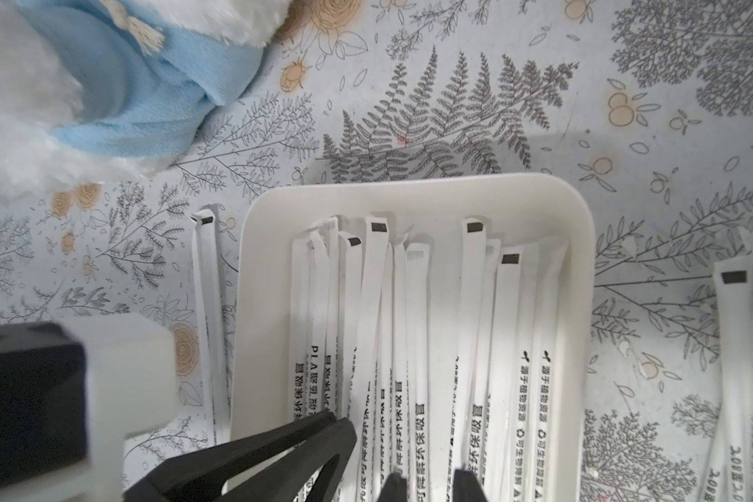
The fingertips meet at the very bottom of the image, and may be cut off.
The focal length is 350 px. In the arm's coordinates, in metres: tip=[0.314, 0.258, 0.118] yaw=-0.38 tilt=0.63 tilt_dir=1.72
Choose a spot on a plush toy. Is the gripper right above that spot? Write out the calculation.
Plush toy: at (84, 76)
Spot straight below the gripper: (492, 409)
Offset right in the image ≈ -0.176 m
Offset up in the image ≈ 0.149 m
Image right, in the arm's axes = (cos(yaw), sin(yaw)) = (cos(-0.38), sin(-0.38)) = (0.929, -0.371)
Image up, in the arm's axes = (-sin(yaw), cos(yaw)) = (0.371, 0.929)
Move = offset right × image right + offset up × image up = -0.176 × (0.929, -0.371) + 0.149 × (0.371, 0.929) = (-0.108, 0.204) m
New position = tip + move = (0.314, 0.258) + (-0.108, 0.204) = (0.206, 0.462) m
Distance to move = √((-0.108)² + 0.204²) = 0.231 m
Lined up (within 0.02 m)? 0.231 ≥ 0.02, so no
